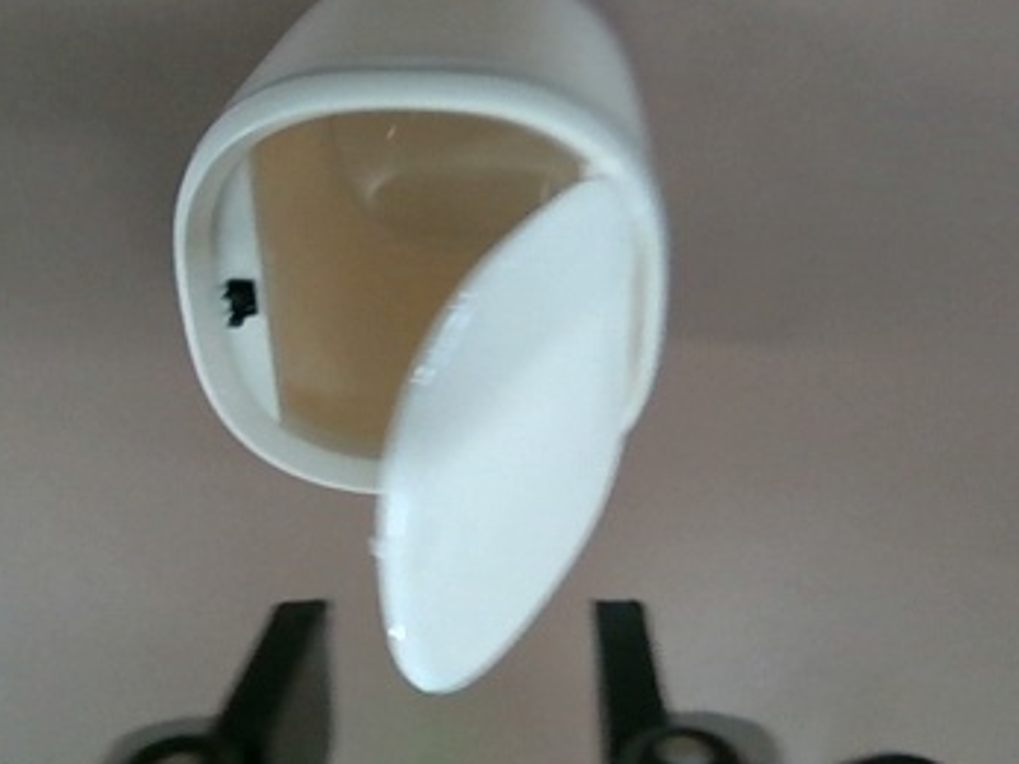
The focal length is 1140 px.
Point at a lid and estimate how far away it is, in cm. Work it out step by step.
Location: (503, 448)
Opposite edges: (434, 689), (578, 183)
Span in the image = √((578 − 434)² + (689 − 183)²) = 526 px
Actual span ≈ 12.2 cm
Distance from the camera = focal length × actual span / span in the image = 1140 × 12.2 / 526 = 26.4 cm
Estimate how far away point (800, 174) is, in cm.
43.3
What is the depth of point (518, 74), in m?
0.29
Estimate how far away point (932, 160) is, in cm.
42.7
